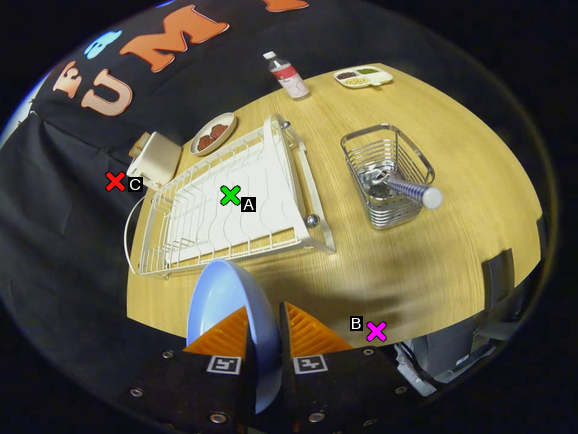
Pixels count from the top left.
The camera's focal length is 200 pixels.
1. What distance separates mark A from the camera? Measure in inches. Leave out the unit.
15
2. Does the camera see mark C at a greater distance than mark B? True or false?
True.
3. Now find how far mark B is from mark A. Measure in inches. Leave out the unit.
14
